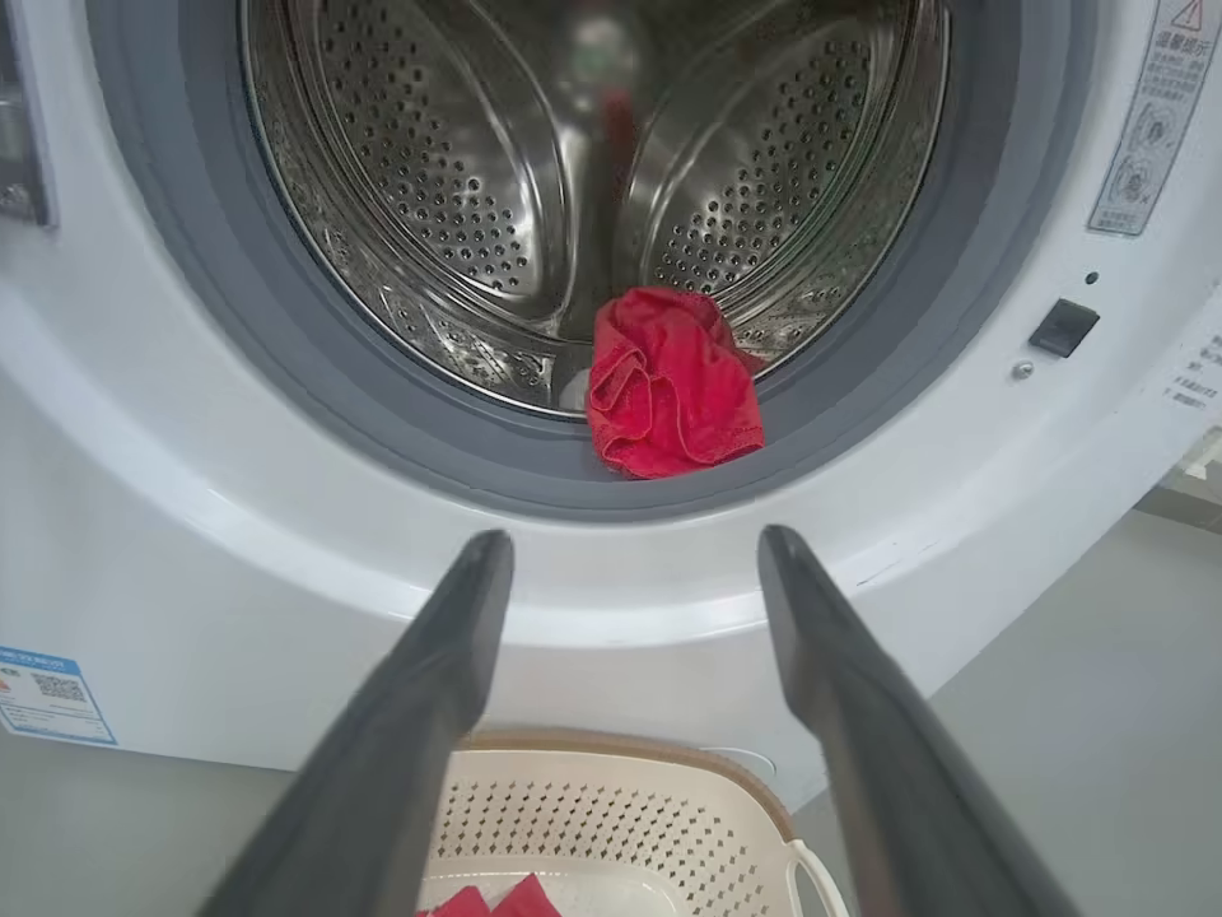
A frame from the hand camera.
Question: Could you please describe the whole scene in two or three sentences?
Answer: A white front-loading appliance with a perforated metal drum fills most of the view, with a crumpled red cloth resting on the grey rim of its opening. Below it, on a grey floor, is a cream perforated basket with some red fabric inside. Two dark gripper fingers reach in from the bottom of the picture.

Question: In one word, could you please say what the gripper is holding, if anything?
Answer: Nothing

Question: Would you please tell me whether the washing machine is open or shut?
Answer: Open

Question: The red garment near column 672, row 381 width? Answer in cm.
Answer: 9.3

